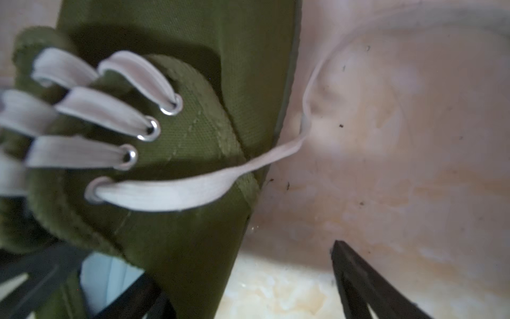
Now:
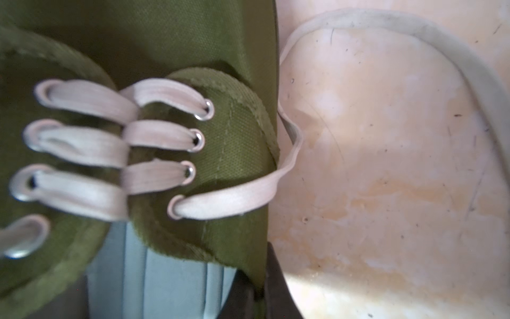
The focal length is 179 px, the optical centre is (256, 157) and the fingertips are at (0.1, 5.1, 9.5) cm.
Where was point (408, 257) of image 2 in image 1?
[465, 250]
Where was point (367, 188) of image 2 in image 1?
[434, 176]
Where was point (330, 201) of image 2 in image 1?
[391, 186]
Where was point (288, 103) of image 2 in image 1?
[360, 74]
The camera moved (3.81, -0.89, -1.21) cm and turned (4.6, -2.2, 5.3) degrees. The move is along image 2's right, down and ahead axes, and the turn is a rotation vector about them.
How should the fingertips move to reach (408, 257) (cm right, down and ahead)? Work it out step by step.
Match in image 1: (465, 250)
Lens distortion: small
With the camera's turn undone = (465, 250) rotated by (-4.6, 2.2, -5.3) degrees = (501, 252)
Shift in x = 501 - 408 = 93 px
Pixels from centre = 501 - 256 = 245 px
Depth = (focal length * move right - pixels from centre * move ahead) / shift = (179 * 3.81 - 245 * (-1.21)) / 93 = (681.99 - (-296.45)) / 93 = 978.44 / 93 = 10.5 cm
Right of the camera ≈ 8.9 cm
Down from the camera ≈ 5.5 cm
Offset = (right, down, depth) - fingertips = (8.9, 5.5, 10.5) - (0.1, 5.1, 9.5) = (8.8, 0.4, 1.0) cm
Would the fingertips close on that exact spot? no
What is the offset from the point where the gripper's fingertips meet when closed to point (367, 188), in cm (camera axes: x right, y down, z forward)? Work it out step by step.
Match in image 1: (434, 176)
Lens distortion: small
With the camera's turn undone = (434, 176) rotated by (-4.6, 2.2, -5.3) degrees = (452, 174)
Shift in x = 452 - 367 = 85 px
Pixels from centre = 452 - 256 = 196 px
Depth = (focal length * move right - pixels from centre * move ahead) / shift = (179 * 3.81 - 196 * (-1.21)) / 85 = (681.99 - (-237.16)) / 85 = 919.15 / 85 = 10.8 cm
Right of the camera ≈ 6.7 cm
Down from the camera ≈ 1.7 cm
Offset = (right, down, depth) - fingertips = (6.7, 1.7, 10.8) - (0.1, 5.1, 9.5) = (6.6, -3.4, 1.3) cm
Would the fingertips close on that exact spot? no
